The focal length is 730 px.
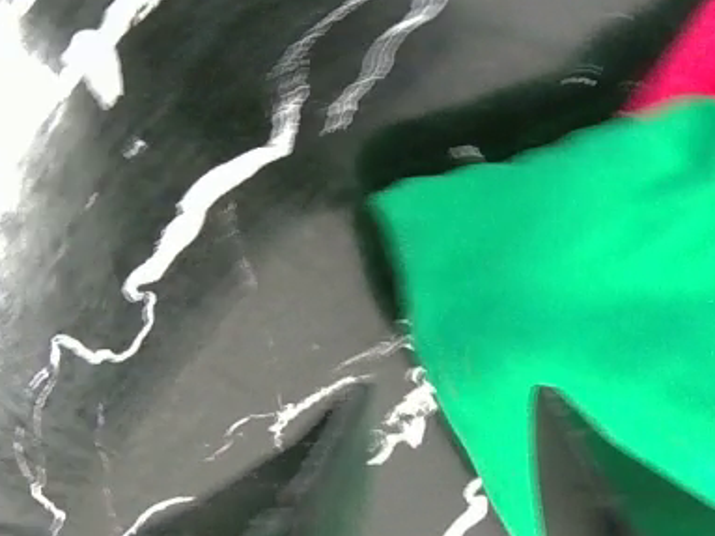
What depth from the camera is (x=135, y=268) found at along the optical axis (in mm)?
191

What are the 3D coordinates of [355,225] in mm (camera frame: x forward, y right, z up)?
(202, 0, 12)

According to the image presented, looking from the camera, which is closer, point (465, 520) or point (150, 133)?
point (150, 133)

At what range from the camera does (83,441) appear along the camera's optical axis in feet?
0.673

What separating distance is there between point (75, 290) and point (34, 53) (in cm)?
5.5

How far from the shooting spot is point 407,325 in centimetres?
21.7

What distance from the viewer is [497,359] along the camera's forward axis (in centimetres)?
18.9

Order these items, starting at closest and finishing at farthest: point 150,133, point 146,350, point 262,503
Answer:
1. point 262,503
2. point 150,133
3. point 146,350

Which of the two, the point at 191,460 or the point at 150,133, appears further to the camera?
the point at 191,460

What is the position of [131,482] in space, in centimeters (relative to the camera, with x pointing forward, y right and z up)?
(21.4, -6.3, -6.1)

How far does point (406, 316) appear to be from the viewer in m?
0.218

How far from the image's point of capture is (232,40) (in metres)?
0.176

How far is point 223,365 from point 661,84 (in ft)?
0.483

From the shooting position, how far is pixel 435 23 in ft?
0.613

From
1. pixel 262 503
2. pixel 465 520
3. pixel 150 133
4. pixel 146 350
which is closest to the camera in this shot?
pixel 262 503

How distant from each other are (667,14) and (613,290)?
84 millimetres

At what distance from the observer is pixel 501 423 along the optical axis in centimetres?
19.8

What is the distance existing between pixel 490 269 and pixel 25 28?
0.380ft

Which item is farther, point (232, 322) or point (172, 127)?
point (232, 322)

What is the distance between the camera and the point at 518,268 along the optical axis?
0.604 feet

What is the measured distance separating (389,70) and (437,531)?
0.162 meters

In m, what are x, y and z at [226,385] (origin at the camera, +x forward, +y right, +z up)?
(0.211, -0.036, -0.033)
